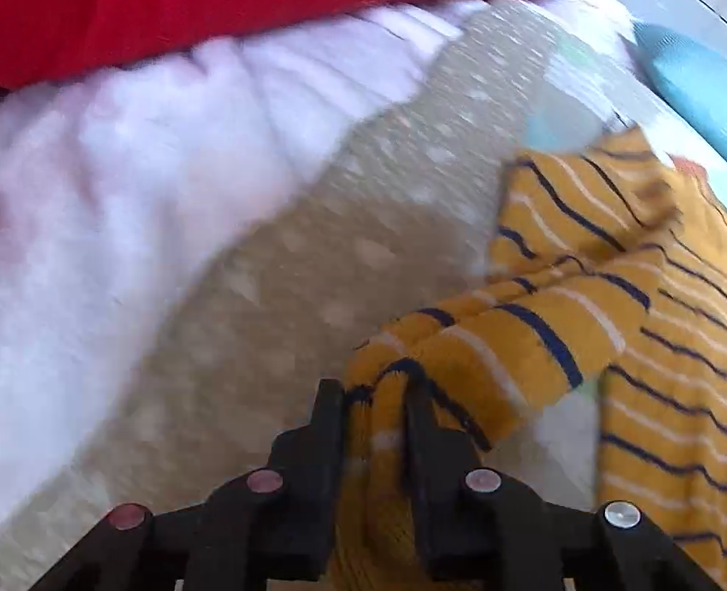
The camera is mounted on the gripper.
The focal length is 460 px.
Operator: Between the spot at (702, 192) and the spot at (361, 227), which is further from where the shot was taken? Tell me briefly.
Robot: I'd go with the spot at (702, 192).
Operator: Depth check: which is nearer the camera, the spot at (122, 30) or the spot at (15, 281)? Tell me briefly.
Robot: The spot at (15, 281) is closer.
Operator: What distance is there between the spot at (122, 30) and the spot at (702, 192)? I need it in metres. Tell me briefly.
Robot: Best guess: 0.530 m.
